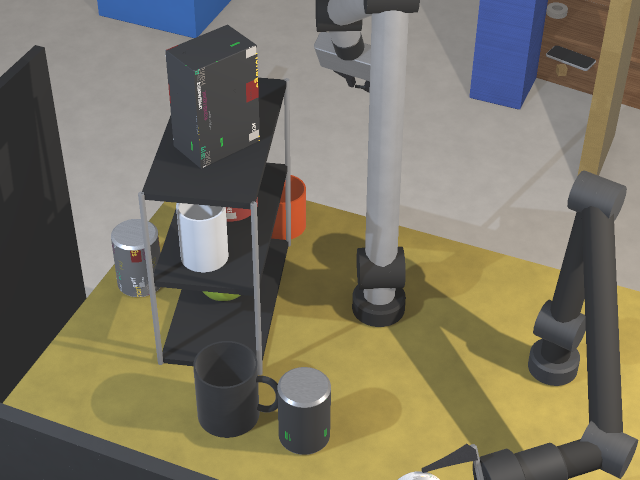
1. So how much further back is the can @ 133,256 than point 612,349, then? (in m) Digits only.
0.29
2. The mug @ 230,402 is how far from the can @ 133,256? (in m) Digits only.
0.33
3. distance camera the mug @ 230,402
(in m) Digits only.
1.71
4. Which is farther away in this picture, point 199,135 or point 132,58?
point 132,58
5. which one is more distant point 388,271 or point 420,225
point 420,225
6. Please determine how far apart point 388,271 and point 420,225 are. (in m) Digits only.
1.30
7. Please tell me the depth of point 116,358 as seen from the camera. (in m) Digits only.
1.87
